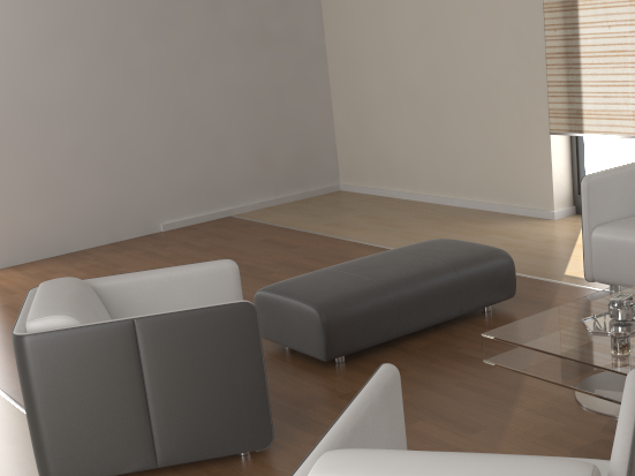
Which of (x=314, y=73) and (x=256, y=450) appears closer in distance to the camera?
(x=256, y=450)

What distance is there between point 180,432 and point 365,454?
1739 millimetres

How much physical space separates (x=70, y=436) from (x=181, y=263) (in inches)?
146

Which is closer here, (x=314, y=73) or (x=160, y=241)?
(x=160, y=241)

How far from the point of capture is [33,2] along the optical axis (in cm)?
790

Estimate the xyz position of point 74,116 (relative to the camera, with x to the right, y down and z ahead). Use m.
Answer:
(-1.93, -0.96, 8.18)

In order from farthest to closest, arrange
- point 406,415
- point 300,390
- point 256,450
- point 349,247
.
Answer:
point 349,247
point 300,390
point 406,415
point 256,450

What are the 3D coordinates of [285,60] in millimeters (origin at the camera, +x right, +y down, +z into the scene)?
(-289, -1587, 9235)

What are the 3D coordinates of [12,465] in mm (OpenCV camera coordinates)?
(-1272, 946, 4240)

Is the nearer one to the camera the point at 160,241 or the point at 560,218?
the point at 560,218

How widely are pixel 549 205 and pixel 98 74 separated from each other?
370 cm

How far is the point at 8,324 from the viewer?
638 centimetres

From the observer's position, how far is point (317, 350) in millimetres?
4919

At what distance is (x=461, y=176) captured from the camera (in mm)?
8310

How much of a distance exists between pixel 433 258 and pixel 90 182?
3846 millimetres

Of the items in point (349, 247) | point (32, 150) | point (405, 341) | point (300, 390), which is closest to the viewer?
point (300, 390)

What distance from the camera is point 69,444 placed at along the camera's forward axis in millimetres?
3843

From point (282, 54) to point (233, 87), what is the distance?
59cm

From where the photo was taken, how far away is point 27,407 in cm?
381

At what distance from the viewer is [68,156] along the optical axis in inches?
323

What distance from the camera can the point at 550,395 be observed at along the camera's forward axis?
14.2 feet

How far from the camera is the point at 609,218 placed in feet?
18.6

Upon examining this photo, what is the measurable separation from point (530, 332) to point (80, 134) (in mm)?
5016
